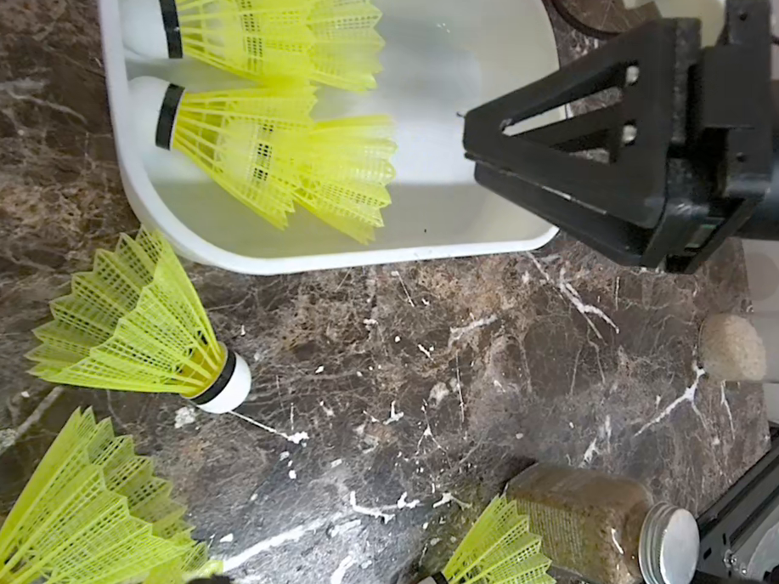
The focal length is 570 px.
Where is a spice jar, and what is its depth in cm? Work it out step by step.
Location: (619, 538)
Edges: (507, 486), (695, 566)
Apparent size = sqrt((695 - 507)**2 + (566 - 486)**2) = 204 px
Real size ~ 11.9 cm
Depth = focal length * real size / apparent size = 570 * 11.9 / 204 = 33.2 cm
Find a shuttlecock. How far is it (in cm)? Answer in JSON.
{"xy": [494, 576], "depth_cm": 32.2}
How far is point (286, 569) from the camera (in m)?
0.284
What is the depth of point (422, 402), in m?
0.347
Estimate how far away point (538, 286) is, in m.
0.425
